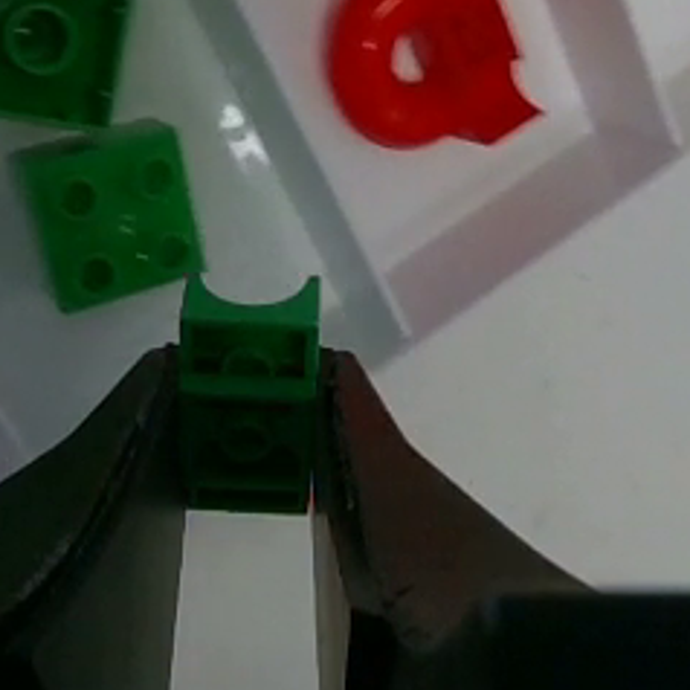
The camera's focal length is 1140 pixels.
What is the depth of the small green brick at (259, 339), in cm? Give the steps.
True size ≈ 1.6 cm
Edge pixels: (180, 337), (316, 341)
Size in pixels = √((316 - 180)² + (341 - 337)²) = 136 px
Depth = focal length × true size / size in pixels = 1140 × 1.6 / 136 = 13.4 cm
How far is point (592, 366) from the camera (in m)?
0.314
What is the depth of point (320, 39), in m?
0.257
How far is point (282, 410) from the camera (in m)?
0.132
